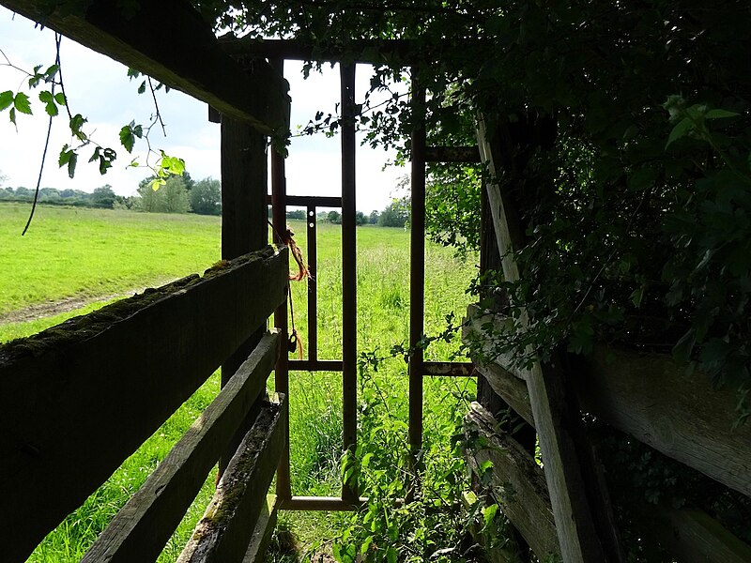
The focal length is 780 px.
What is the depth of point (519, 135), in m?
2.713
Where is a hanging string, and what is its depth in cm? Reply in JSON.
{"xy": [294, 278], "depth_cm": 354.7}
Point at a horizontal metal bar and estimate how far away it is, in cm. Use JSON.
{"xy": [321, 503], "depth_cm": 351.3}
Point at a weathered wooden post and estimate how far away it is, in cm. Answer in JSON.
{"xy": [244, 214], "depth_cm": 282.9}
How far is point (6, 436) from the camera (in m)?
1.474
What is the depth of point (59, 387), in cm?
155.0
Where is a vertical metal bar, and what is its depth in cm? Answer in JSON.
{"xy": [283, 311], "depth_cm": 340.3}
